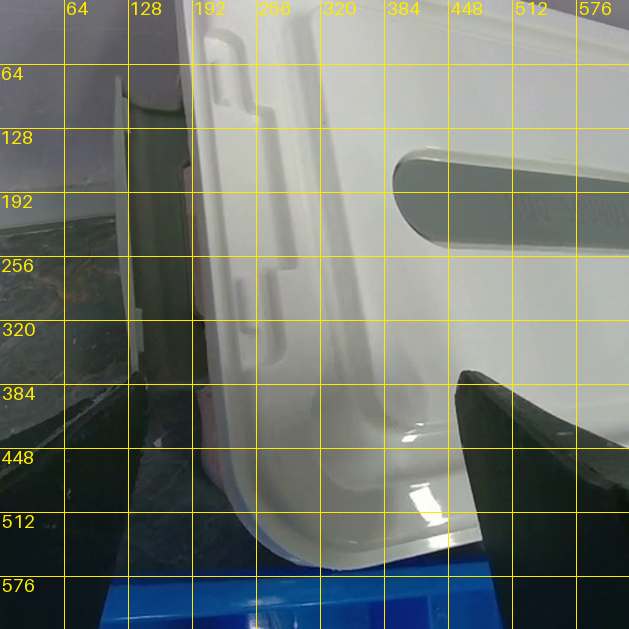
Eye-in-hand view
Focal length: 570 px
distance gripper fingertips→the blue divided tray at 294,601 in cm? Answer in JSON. {"value_cm": 10.1}
